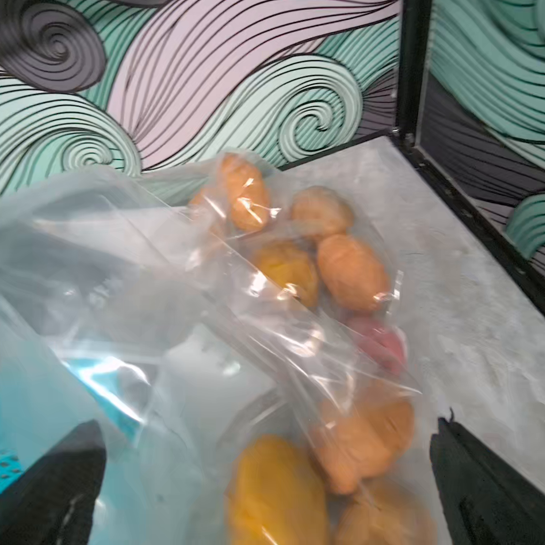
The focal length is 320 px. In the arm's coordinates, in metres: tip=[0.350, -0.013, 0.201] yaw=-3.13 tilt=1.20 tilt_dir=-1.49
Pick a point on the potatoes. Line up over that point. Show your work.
Potatoes: pixel (352, 271)
Spot straight below the gripper: (323, 516)
Offset right in the image ≈ 0.049 m
Offset up in the image ≈ 0.169 m
Image right, in the arm's axes = (cos(yaw), sin(yaw)) = (cos(-3.13), sin(-3.13)) = (-1.000, -0.012)
Image up, in the arm's axes = (-sin(yaw), cos(yaw)) = (0.012, -1.000)
Move = offset right × image right + offset up × image up = 0.049 × (-1.000, -0.012) + 0.169 × (0.012, -1.000) = (-0.047, -0.170) m
New position = tip + move = (0.350, -0.013) + (-0.047, -0.170) = (0.303, -0.183) m
Length of the move = √((-0.047)² + (-0.170)²) = 0.176 m
Lined up to begin with (within 0.02 m)? 0.176 ≥ 0.02, so no
